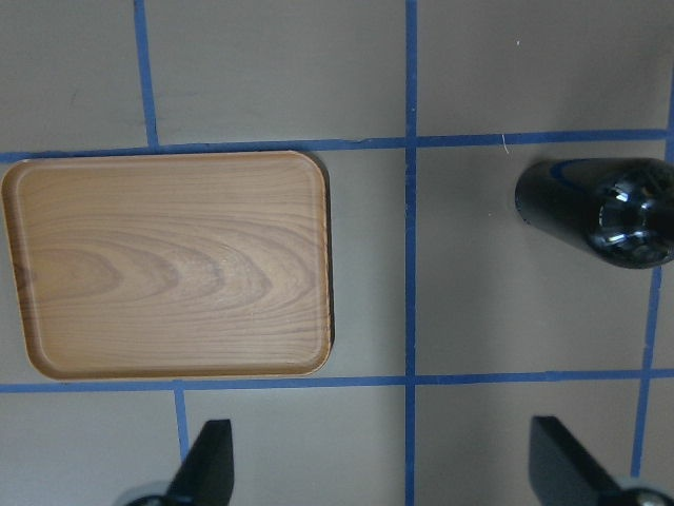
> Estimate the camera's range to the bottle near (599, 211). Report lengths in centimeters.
Roughly 31.3 centimeters.
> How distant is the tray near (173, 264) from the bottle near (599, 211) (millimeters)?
Looks like 375 millimeters.
